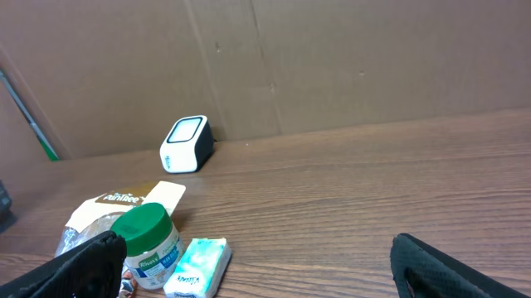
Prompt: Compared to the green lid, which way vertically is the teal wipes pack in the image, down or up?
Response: down

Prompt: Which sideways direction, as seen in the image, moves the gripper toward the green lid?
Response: left

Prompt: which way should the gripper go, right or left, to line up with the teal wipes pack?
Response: left

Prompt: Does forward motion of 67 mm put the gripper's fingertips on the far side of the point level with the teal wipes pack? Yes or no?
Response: No

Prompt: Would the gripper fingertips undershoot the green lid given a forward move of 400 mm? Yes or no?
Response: No

